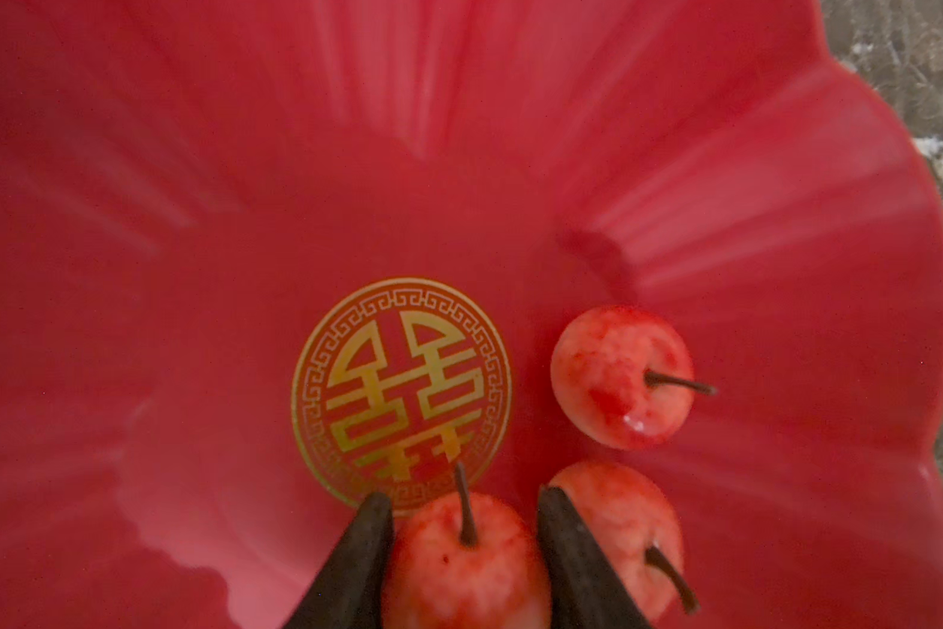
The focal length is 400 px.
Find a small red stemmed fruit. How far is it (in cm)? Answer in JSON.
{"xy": [464, 583], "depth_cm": 7.4}
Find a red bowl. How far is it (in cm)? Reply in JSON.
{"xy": [213, 127], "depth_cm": 9.3}
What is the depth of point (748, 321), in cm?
11.4
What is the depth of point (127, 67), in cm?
8.0
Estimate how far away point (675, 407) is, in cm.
9.8
